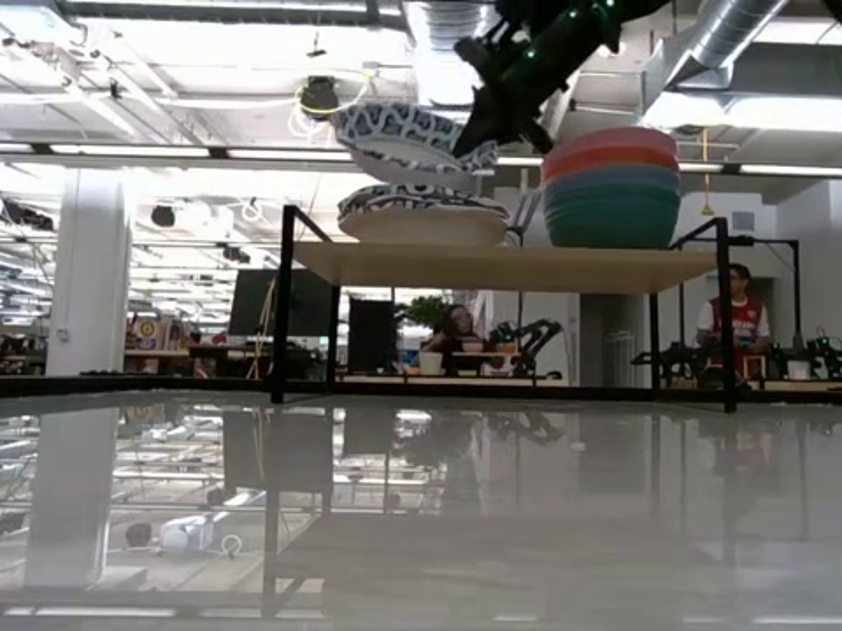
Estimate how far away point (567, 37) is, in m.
0.611
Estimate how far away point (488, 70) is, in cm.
57.6
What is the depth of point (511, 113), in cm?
66.4
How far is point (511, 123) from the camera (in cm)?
66.3
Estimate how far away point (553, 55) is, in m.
0.616
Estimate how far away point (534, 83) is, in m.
0.625
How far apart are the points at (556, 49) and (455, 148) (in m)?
0.153
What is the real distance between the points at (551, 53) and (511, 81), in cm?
5.1
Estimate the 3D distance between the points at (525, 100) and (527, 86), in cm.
1.4
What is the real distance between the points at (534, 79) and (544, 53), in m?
0.029
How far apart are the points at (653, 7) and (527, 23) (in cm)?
13.8
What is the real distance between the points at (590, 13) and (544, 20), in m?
0.059
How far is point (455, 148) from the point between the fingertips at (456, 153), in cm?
0.8
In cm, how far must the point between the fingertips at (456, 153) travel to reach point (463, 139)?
2.1
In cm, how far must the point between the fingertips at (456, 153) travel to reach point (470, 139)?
3.0
